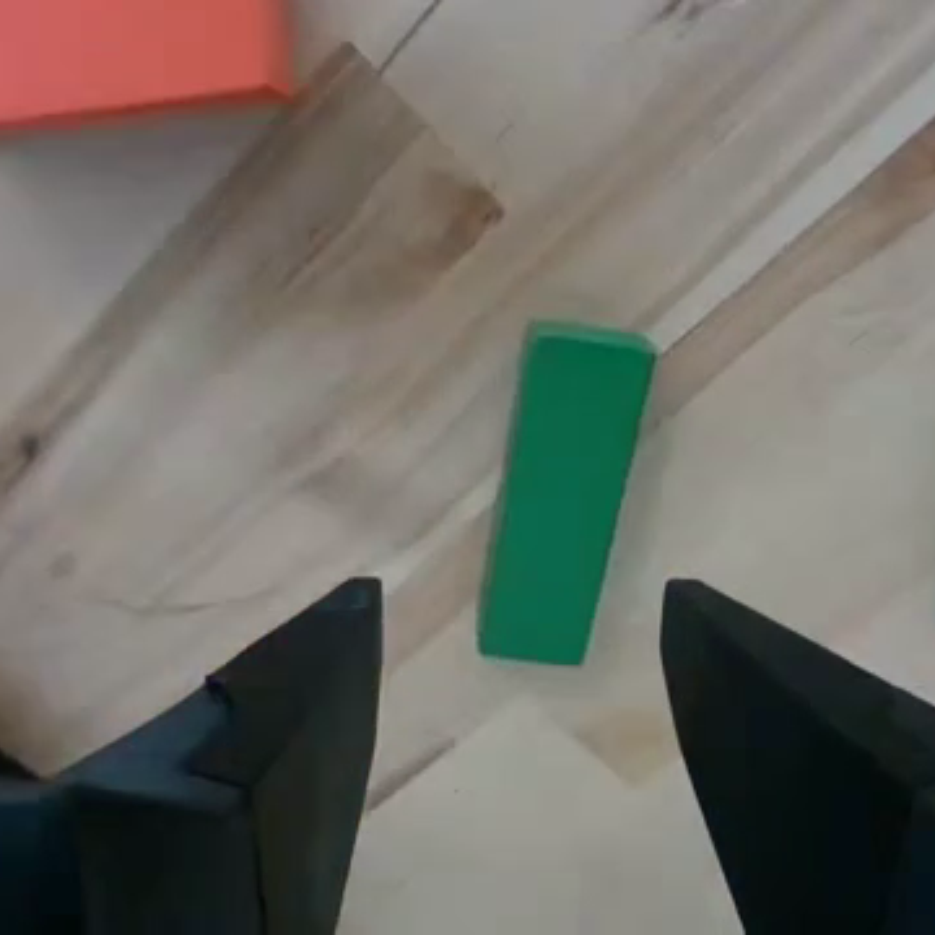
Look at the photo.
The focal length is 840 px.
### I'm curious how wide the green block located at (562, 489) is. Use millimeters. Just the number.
27

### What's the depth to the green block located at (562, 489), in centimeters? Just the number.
17.9

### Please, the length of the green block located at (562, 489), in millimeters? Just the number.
79

